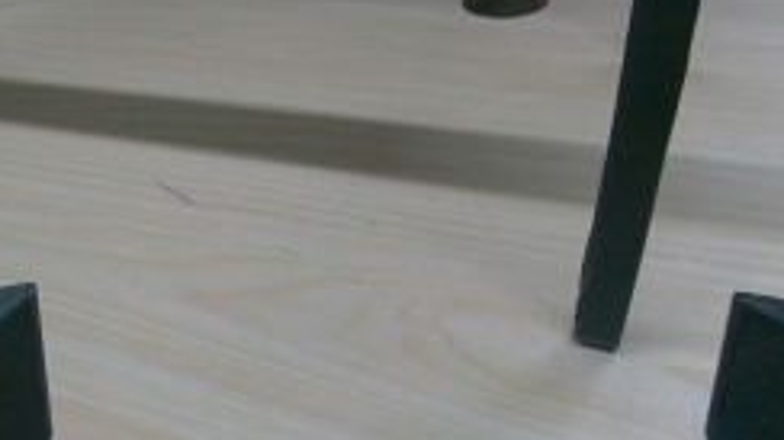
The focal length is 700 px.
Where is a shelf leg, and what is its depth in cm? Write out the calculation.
Position in the image: (634, 120)
Edges: (615, 105), (672, 117)
Size in pixels = sqrt((672 - 615)^2 + (117 - 105)^2) = 58 px
True size ≈ 1.2 cm
Depth = focal length * true size / size in pixels = 700 * 1.2 / 58 = 14.5 cm
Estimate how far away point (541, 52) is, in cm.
34.3
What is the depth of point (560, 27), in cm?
36.1
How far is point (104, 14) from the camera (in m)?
0.449
